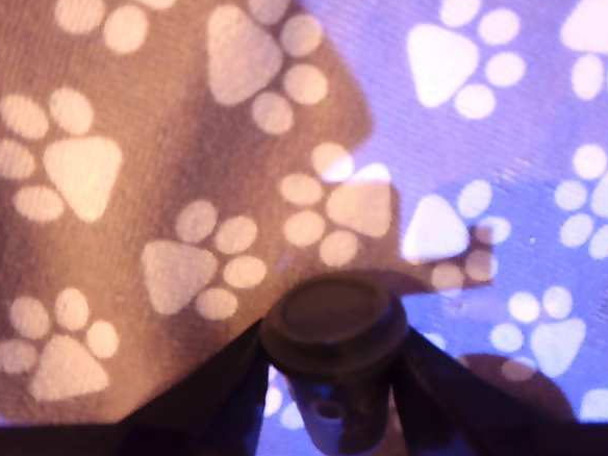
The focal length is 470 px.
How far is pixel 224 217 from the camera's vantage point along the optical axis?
0.407ft

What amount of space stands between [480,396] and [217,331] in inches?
2.87

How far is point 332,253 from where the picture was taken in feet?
0.43

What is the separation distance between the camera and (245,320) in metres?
0.13

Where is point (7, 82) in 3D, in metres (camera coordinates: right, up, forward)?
(-0.069, 0.034, 0.110)

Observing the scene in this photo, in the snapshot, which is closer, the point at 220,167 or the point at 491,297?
the point at 220,167

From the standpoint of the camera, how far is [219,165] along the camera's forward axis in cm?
12.1

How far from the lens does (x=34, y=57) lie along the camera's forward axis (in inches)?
4.33

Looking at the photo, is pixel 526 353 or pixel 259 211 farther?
pixel 526 353

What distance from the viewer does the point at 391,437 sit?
147 mm

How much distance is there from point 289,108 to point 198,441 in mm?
80

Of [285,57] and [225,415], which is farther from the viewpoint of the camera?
[285,57]

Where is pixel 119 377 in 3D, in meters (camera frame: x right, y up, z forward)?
(-0.050, -0.041, 0.129)

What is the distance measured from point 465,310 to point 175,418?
0.308 ft

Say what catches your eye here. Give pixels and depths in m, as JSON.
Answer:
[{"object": "capsule", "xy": [333, 327], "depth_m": 0.110}]

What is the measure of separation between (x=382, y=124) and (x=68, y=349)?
0.338ft

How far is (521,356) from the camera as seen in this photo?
5.79 inches

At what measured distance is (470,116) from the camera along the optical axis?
0.13 meters
